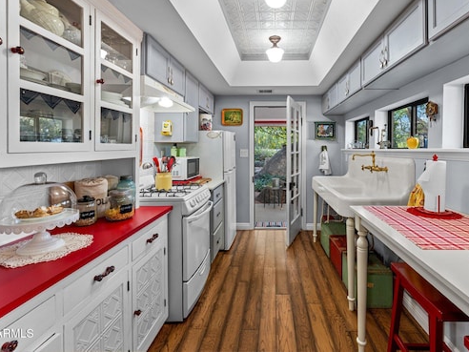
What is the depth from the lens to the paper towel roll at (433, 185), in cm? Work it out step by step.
Opposite edges: (432, 159), (431, 211)
True span parallel to the image plane ≈ 31.6 cm
Span in the image = sqrt((432 - 431)^2 + (211 - 159)^2) = 52 px
Focal length ≈ 250 px
Distance from the camera = focal length * true span / span in the image = 250 * 31.6 / 52 = 151.9 cm
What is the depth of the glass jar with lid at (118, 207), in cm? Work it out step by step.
Opposite edges: (118, 189), (118, 221)
True span parallel to the image plane ≈ 21.6 cm
Span in the image = 221 - 189 = 32 px
Distance from the camera = focal length * true span / span in the image = 250 * 21.6 / 32 = 168.8 cm
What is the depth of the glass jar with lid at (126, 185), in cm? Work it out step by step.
Opposite edges: (120, 176), (135, 199)
True span parallel to the image plane ≈ 20.1 cm
Span in the image = sqrt((135 - 120)^2 + (199 - 176)^2) = 27 px
Distance from the camera = focal length * true span / span in the image = 250 * 20.1 / 27 = 186.1 cm
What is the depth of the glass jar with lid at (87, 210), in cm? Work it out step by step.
Opposite edges: (86, 195), (86, 225)
True span parallel to the image plane ≈ 18.5 cm
Span in the image = 225 - 195 = 30 px
Distance from the camera = focal length * true span / span in the image = 250 * 18.5 / 30 = 154.2 cm
